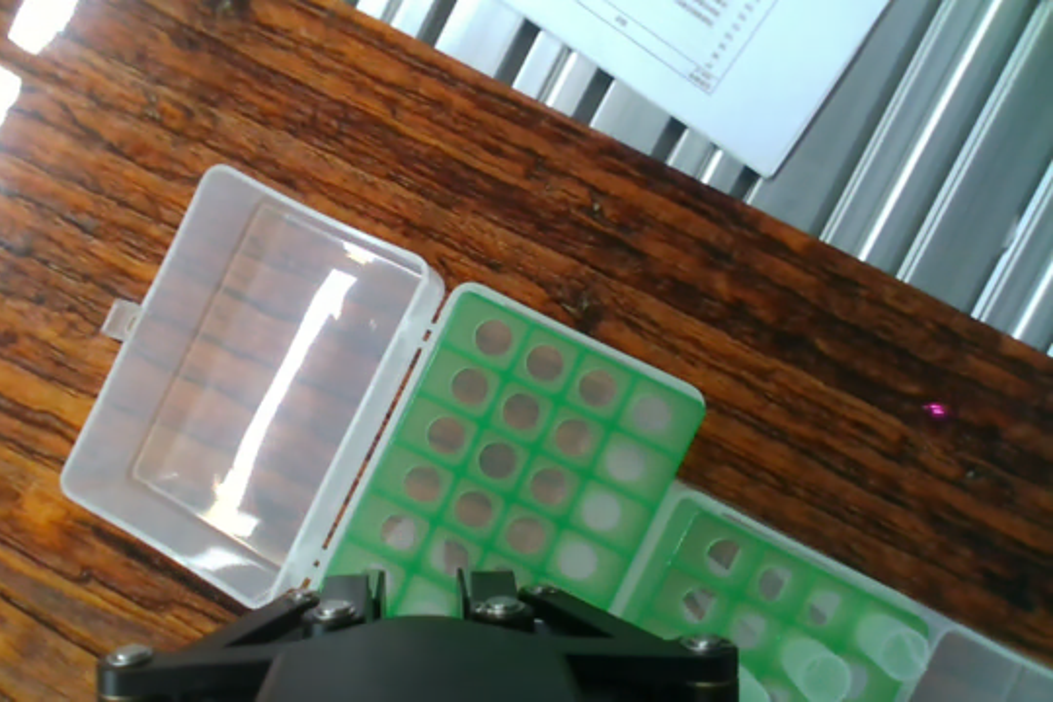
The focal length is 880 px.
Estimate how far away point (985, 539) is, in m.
0.41
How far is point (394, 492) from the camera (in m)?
0.28
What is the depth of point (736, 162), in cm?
40.3
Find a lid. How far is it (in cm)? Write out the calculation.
Position in the image: (275, 334)
Edge pixels: (164, 551), (328, 218)
Apparent span = sqrt((328 - 164)**2 + (551 - 218)**2) = 371 px
Physical span ~ 16.6 cm
Depth = focal length * physical span / apparent span = 880 * 16.6 / 371 = 39.4 cm
